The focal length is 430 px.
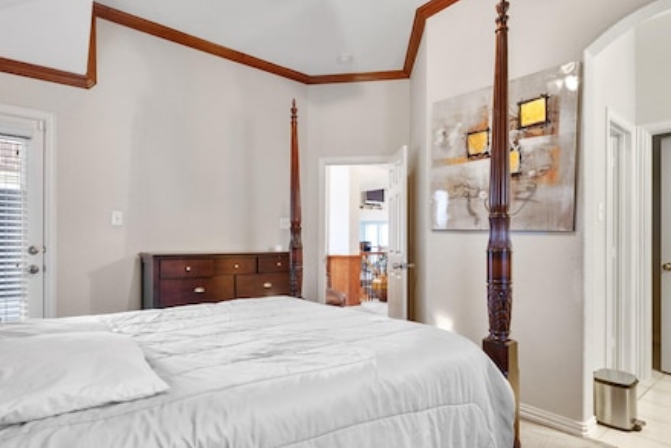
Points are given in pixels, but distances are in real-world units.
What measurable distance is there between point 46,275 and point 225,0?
243cm

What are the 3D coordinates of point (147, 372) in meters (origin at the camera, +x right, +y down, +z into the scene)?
(-0.46, 0.36, 1.00)

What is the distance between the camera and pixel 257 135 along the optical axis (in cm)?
426

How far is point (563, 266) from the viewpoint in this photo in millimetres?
2659

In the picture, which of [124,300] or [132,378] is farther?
[124,300]

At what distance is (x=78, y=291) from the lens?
10.2 ft

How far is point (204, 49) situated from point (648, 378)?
474cm

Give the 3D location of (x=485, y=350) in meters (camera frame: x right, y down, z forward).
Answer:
(0.60, 0.51, 1.73)

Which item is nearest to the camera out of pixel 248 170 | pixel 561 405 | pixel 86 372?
pixel 86 372

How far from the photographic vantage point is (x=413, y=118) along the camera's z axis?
4371 mm

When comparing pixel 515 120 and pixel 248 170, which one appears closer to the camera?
pixel 515 120

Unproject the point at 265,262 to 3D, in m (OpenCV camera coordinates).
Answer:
(-0.62, 0.34, 3.69)

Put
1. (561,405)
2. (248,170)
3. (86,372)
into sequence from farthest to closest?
(248,170)
(561,405)
(86,372)

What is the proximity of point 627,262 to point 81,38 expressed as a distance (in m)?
4.35

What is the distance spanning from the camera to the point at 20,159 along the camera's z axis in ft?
9.58

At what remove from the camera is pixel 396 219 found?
4.10 metres

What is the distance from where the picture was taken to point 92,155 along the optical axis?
3.24 metres

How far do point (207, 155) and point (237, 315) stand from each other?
2311mm

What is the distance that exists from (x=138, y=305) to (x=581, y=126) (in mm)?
3381

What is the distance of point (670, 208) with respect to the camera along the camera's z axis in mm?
3828

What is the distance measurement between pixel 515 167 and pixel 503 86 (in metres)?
1.20

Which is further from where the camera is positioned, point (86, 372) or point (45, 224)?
point (45, 224)

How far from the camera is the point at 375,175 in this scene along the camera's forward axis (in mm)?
10284
